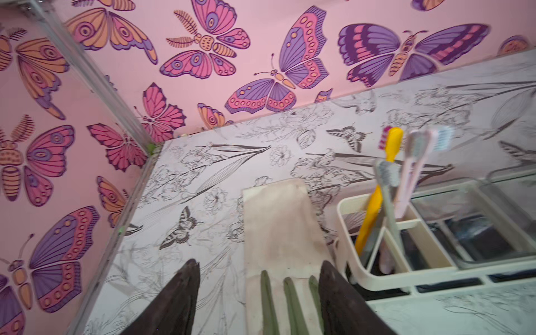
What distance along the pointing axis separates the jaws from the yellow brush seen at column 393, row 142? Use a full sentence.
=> Only counting the approach direction, the yellow brush seen at column 393, row 142 is forward of the fingertip plane by 92 mm.
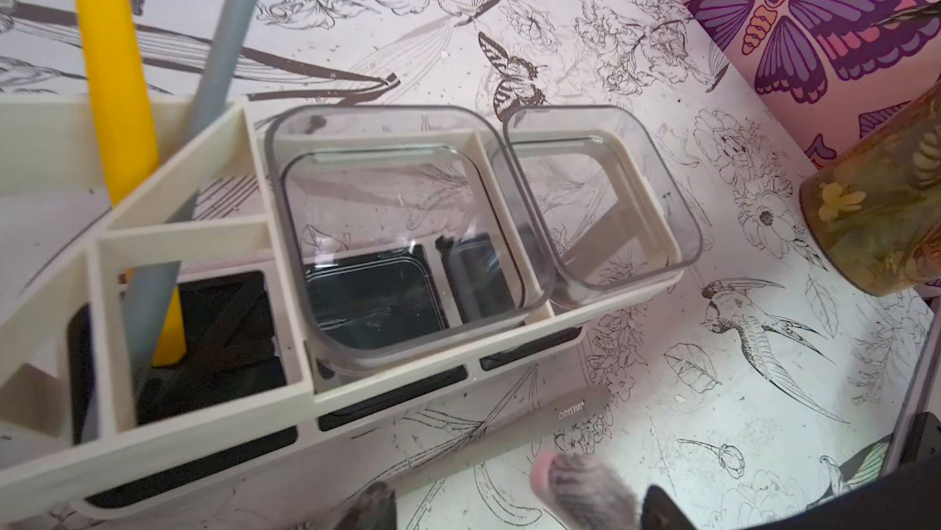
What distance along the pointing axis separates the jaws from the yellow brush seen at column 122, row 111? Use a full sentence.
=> Only counting the approach direction, the yellow brush seen at column 122, row 111 is forward of the fingertip plane by 40 mm.
